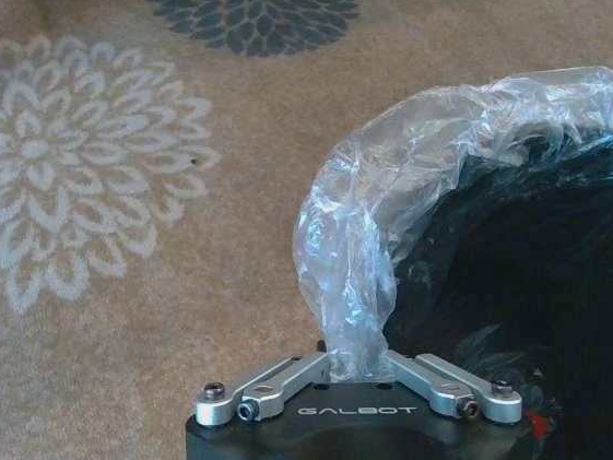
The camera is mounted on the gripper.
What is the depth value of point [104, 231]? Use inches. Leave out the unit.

19.9

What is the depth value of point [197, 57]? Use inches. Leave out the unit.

26.9

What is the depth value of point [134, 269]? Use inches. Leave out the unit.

19.0

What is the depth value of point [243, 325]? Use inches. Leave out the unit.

18.1

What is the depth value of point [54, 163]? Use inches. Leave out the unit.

21.7

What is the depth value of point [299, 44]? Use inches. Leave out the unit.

28.6

